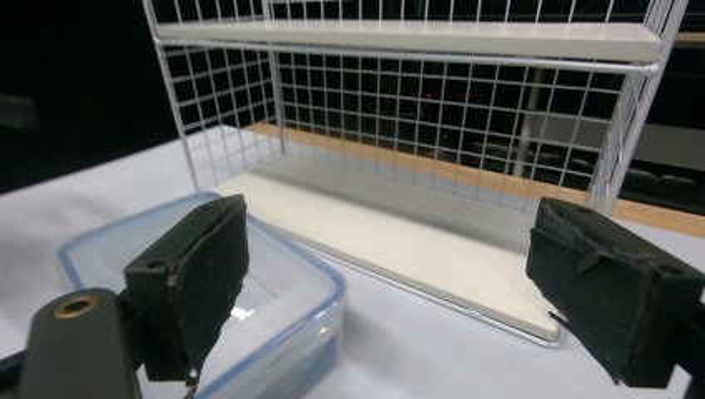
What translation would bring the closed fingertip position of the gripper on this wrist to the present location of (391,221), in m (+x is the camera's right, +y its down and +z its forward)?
(0.032, 0.017, 0.262)

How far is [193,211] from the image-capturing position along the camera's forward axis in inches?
3.29

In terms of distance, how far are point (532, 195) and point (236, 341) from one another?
35.7cm

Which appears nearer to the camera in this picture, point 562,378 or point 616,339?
point 616,339

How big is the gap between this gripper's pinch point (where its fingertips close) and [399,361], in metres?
0.173

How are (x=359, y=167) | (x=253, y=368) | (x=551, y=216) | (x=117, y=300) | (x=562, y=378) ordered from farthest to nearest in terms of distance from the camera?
(x=359, y=167) > (x=562, y=378) > (x=253, y=368) > (x=551, y=216) > (x=117, y=300)

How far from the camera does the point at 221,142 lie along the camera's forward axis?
0.643 meters

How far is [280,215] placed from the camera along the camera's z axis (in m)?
0.394

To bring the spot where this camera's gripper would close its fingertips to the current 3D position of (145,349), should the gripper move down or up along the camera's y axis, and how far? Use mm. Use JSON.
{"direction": "down", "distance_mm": 20}

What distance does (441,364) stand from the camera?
0.244m

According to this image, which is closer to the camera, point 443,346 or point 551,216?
point 551,216

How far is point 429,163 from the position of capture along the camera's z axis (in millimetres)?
511

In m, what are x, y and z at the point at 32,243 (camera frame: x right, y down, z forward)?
(-0.334, 0.047, 0.375)

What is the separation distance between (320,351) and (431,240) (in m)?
0.168

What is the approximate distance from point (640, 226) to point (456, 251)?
0.715ft

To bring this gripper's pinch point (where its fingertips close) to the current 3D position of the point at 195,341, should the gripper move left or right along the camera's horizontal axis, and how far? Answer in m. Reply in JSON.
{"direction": "left", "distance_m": 0.038}

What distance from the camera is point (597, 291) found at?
7.1 cm

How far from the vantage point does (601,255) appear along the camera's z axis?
7.0 cm

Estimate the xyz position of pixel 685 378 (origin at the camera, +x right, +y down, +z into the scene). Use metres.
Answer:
(0.211, 0.113, 0.228)

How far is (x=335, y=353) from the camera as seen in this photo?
235mm

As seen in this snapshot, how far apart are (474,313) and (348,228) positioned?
0.475 feet

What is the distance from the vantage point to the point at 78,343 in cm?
5.0

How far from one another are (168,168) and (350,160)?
0.273 meters

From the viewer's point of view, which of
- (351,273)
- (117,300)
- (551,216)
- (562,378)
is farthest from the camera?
(351,273)

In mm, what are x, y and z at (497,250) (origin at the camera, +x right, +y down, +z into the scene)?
(134, 47, 330)

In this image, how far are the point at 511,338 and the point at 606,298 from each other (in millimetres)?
220
